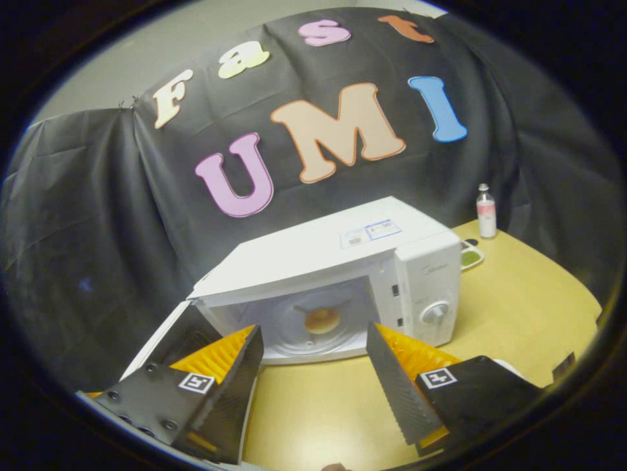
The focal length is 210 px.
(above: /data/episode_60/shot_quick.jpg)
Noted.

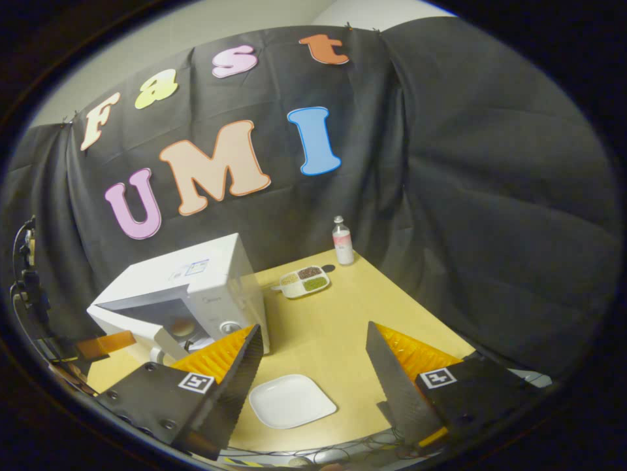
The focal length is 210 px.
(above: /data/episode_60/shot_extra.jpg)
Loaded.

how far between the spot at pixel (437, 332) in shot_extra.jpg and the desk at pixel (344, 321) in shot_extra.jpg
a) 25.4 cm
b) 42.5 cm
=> a
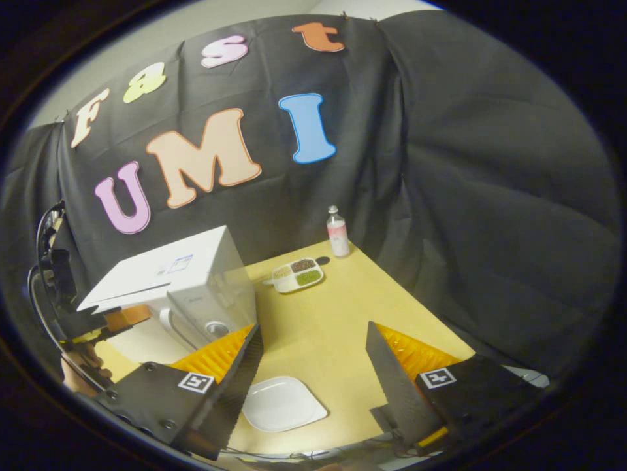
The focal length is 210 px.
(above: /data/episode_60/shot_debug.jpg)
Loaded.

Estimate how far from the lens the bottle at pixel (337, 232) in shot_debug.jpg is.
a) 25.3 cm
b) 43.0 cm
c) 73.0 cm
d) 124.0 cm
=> c
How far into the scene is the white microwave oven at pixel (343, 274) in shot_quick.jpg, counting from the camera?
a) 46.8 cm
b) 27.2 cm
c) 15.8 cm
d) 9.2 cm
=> b
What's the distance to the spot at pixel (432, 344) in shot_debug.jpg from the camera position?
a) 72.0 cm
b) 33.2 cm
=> b
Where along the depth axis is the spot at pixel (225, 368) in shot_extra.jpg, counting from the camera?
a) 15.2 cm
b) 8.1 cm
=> b
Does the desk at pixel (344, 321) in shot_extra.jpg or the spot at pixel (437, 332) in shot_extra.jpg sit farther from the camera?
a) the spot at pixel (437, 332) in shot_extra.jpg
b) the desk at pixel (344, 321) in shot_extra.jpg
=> b
